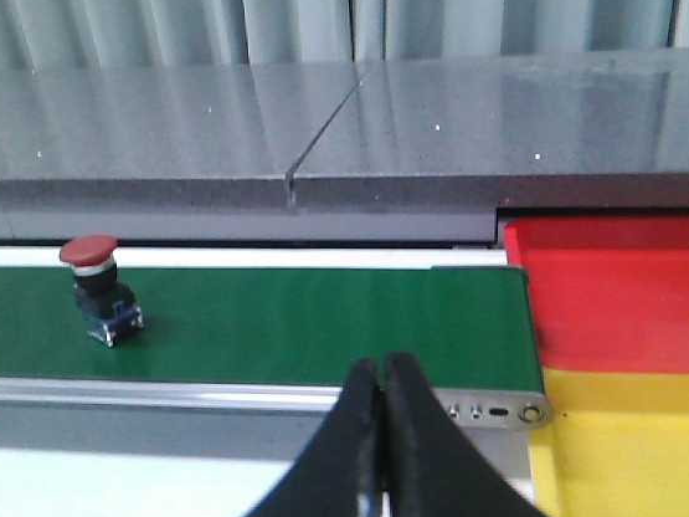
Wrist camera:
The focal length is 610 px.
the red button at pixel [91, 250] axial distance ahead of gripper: 12 in.
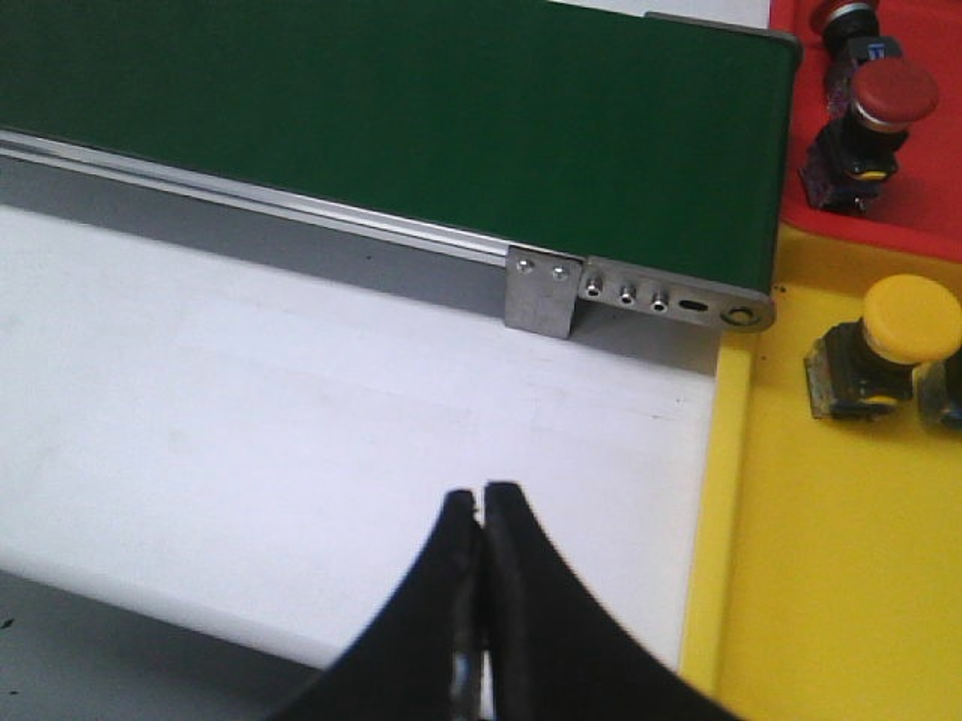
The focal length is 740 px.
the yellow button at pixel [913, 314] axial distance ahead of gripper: 7 in.
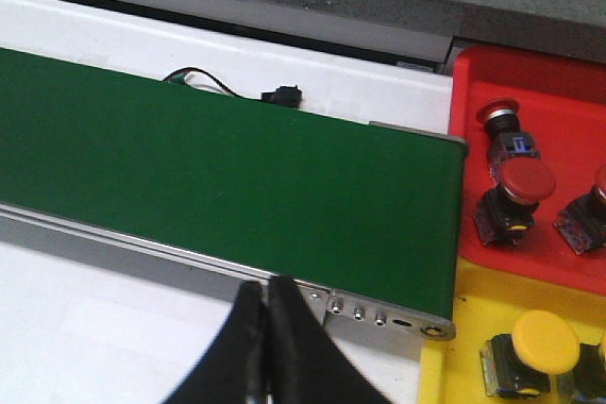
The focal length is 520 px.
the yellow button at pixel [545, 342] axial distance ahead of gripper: 6 in.
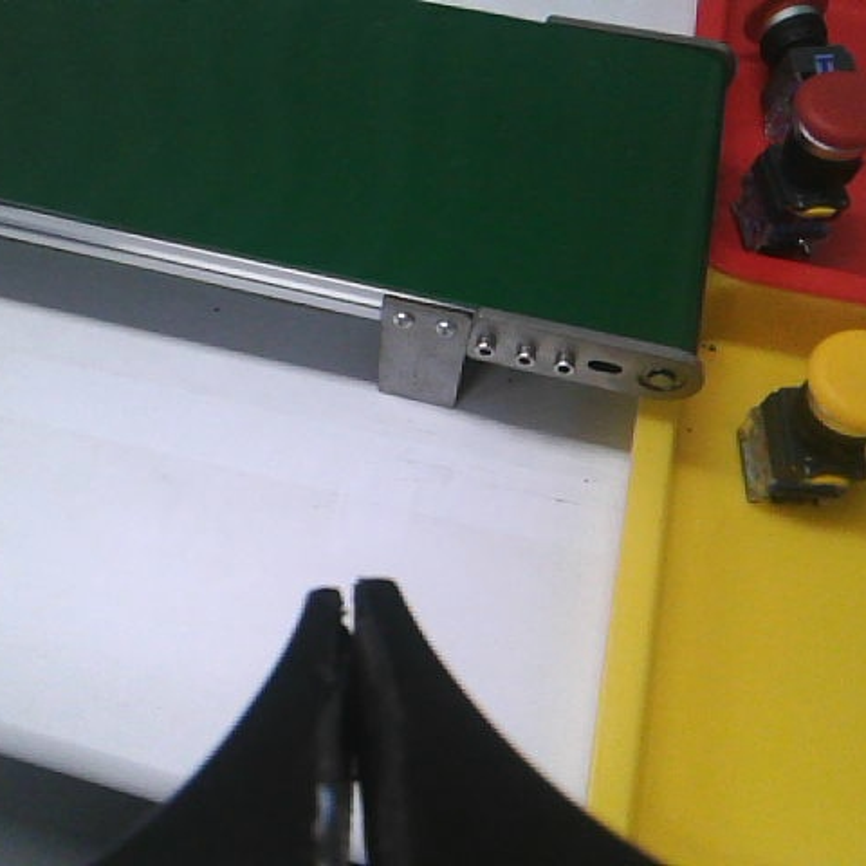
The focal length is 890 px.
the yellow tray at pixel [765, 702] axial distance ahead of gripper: 6 in.
